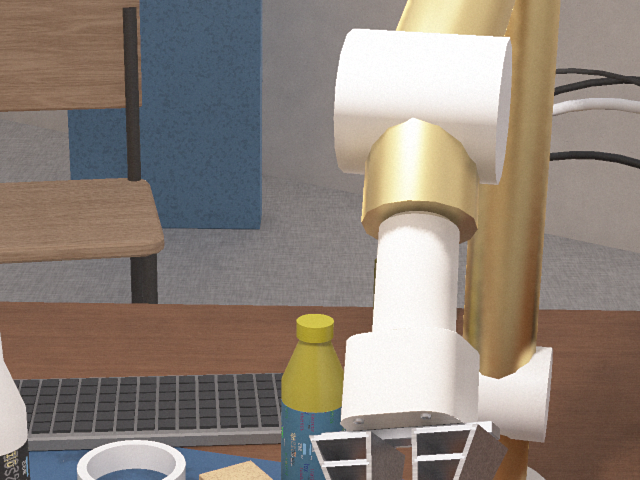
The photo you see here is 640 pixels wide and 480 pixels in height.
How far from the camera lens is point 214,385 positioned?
1361 millimetres

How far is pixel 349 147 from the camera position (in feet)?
2.354

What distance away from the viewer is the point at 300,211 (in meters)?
4.215

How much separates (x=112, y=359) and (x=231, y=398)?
183 mm

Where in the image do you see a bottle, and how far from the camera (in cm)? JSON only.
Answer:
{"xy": [310, 397], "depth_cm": 111.4}

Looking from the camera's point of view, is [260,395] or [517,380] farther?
[260,395]

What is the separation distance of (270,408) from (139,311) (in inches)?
12.68

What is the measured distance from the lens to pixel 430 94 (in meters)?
0.699

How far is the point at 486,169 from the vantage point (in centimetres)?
71.1

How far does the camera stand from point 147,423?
1281 millimetres

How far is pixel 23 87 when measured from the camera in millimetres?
2805

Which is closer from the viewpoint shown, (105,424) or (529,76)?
(529,76)

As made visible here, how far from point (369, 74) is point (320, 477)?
51.3 centimetres

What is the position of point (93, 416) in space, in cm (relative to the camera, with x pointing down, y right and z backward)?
(16.4, -21.1, -129.7)

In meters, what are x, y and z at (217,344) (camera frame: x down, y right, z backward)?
(0.112, -0.110, -1.499)

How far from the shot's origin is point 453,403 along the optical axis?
64.2 centimetres

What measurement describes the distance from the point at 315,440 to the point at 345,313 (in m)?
0.927
